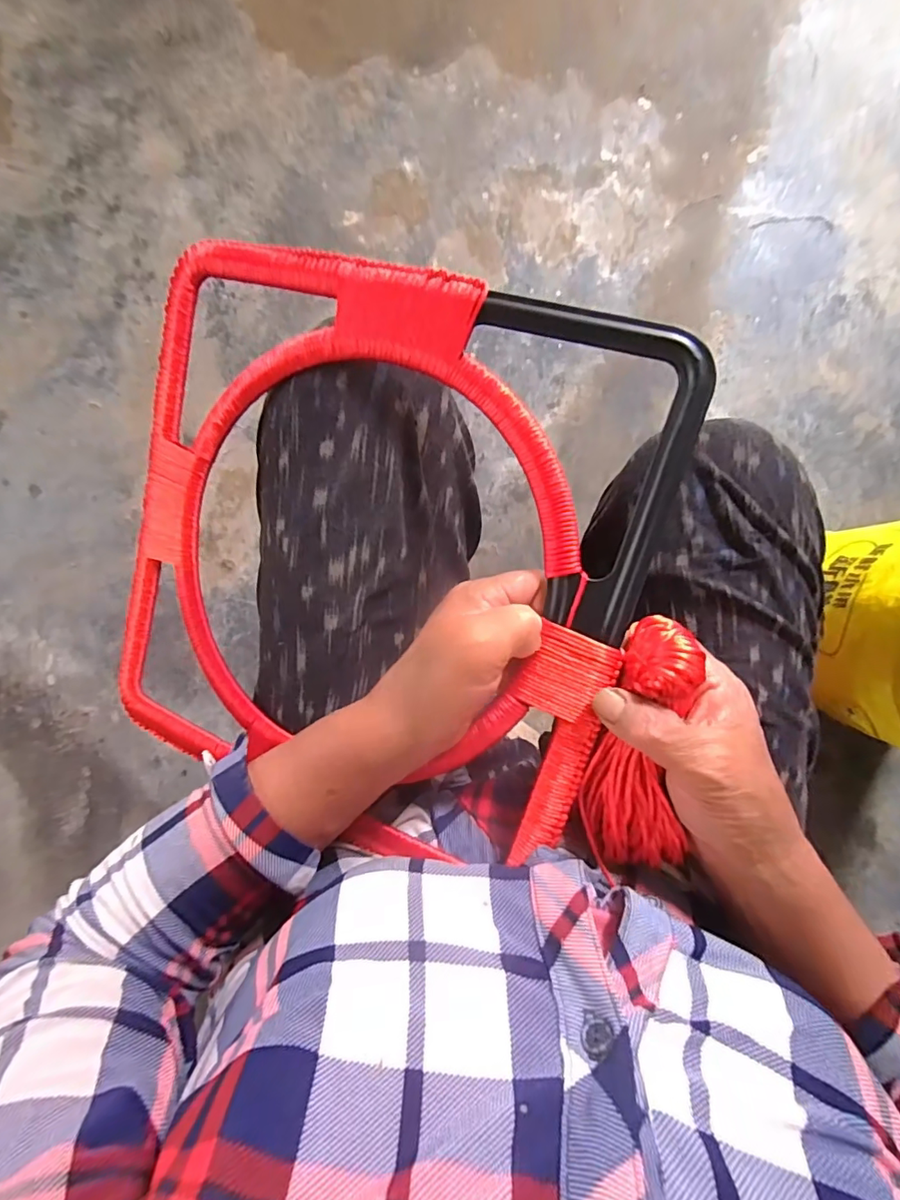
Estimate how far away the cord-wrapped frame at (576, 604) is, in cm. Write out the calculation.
Edges: (513, 294), (513, 865)
Actual span ≈ 35.0 cm
Apparent span = 865 - 294 = 571 px
Focal length ≈ 510 px
Depth = focal length × actual span / apparent span = 510 × 35.0 / 571 = 31.3 cm
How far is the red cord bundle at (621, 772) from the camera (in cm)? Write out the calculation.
Edges: (654, 616), (630, 865)
Actual span ≈ 13.2 cm
Apparent span = √((654 - 630)² + (865 - 616)²) = 250 px
Depth = focal length × actual span / apparent span = 510 × 13.2 / 250 = 26.9 cm
